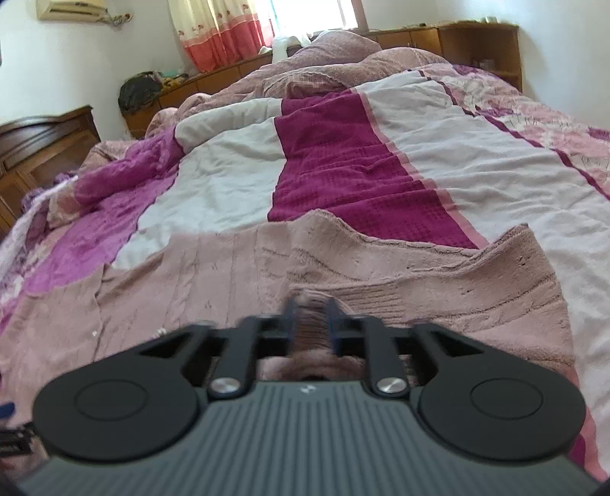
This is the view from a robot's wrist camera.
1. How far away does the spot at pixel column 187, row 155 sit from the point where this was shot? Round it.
25 inches
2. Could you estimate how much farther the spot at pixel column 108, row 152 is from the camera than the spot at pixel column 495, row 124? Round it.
19 inches
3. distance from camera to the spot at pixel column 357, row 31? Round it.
81 inches
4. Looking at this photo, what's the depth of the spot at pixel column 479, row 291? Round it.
7 inches
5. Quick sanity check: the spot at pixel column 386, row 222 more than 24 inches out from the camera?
no
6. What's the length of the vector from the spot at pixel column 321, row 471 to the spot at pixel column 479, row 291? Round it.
7 inches
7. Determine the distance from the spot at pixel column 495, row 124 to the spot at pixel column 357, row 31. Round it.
93 inches
